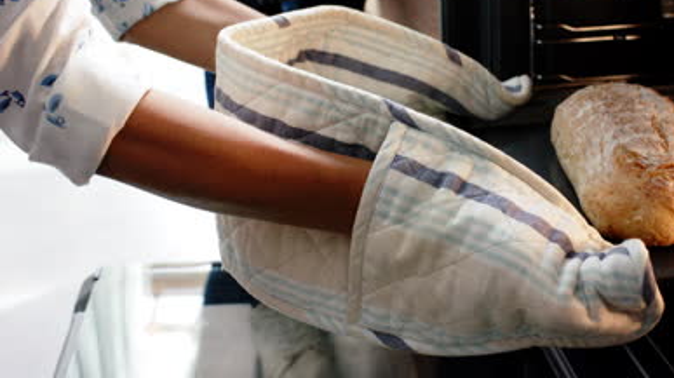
<question>Let me know the depth of the baked bread loaf. In cm, please.</question>
<answer>About 143.2 cm</answer>
<question>Does pixel <481, 100> lie farther from the camera than pixel <68, 74>?</question>
<answer>Yes</answer>
<question>If I drew a straight line from the quilted oven glove @ <418, 199> to the baked bread loaf @ <640, 166>, how long would it be? In cm, please.</question>
<answer>About 37.3 cm</answer>
<question>In this image, is the quilted oven glove over 200 cm away from the camera?</question>
<answer>No</answer>
<question>Under 300 cm from the camera, pixel <321, 283>?</question>
<answer>Yes</answer>
<question>distance camera pixel <140, 121>
In cm, please.</question>
<answer>About 112.9 cm</answer>
